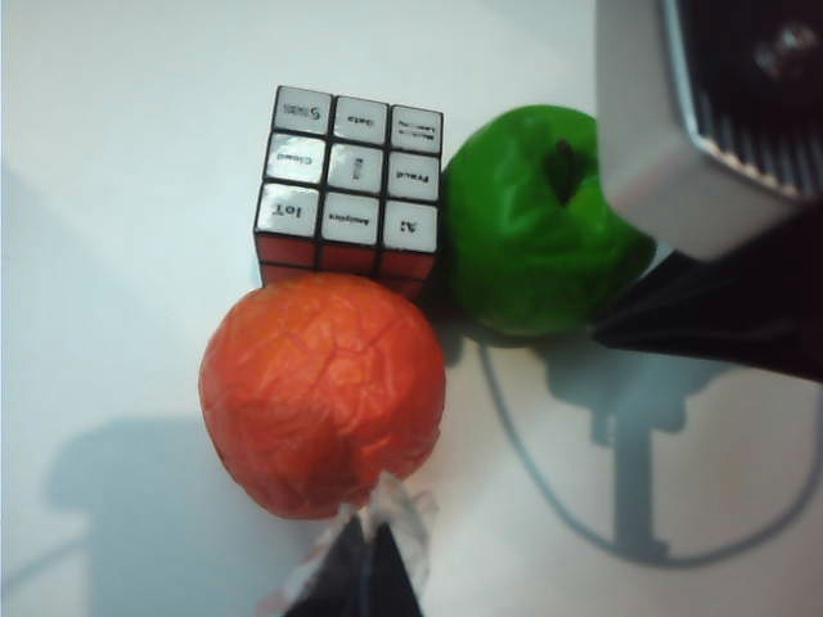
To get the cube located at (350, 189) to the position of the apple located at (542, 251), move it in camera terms 6.0 cm right, 2.0 cm down and 0.2 cm back.
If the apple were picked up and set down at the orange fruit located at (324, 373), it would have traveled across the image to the left.
